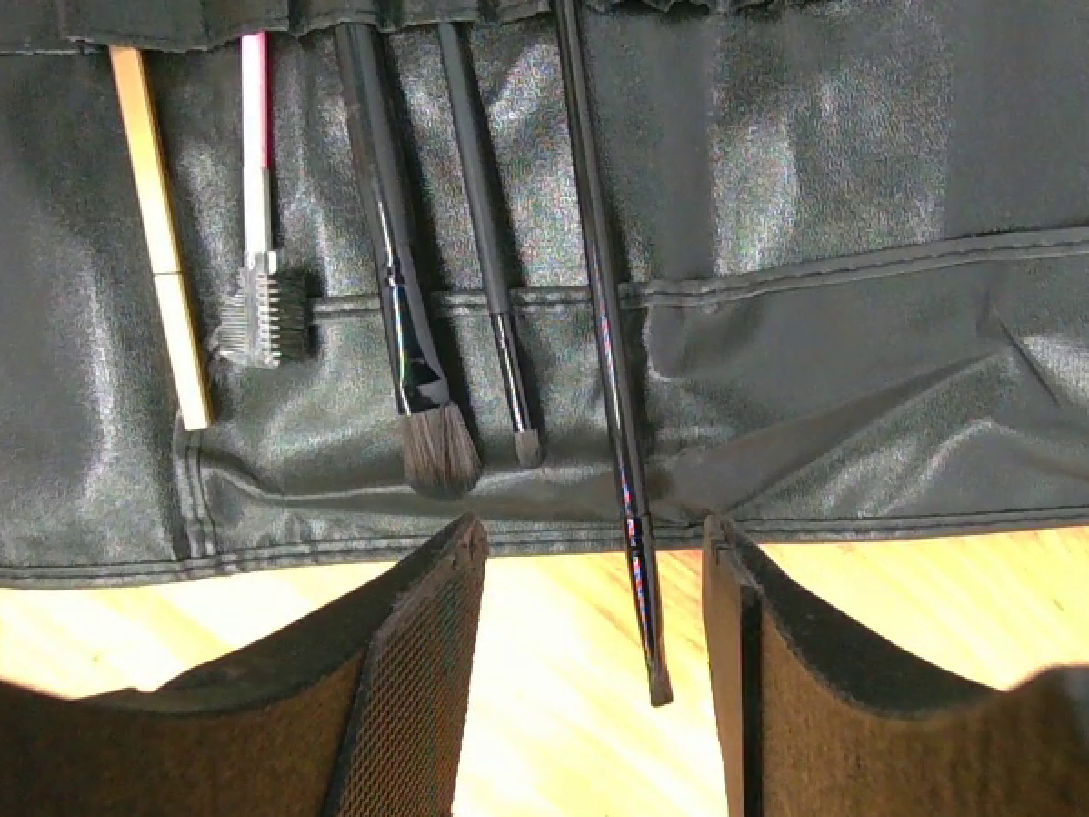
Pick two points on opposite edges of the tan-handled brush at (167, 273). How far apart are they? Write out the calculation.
Physical span ≈ 9.5 cm
Endpoints: (124, 47), (198, 428)
Span in pixels = sqrt((198 - 124)^2 + (428 - 47)^2) = 388 px
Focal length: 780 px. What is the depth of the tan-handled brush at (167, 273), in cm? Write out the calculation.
Distance = focal length * physical span / span in pixels = 780 * 9.5 / 388 = 19.1 cm
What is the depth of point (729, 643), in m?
0.109
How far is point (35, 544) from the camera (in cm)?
21.4
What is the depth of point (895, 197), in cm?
19.1
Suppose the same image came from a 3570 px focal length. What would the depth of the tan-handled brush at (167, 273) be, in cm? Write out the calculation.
Distance = focal length * physical span / span in pixels = 3570 * 9.5 / 388 = 87.4 cm
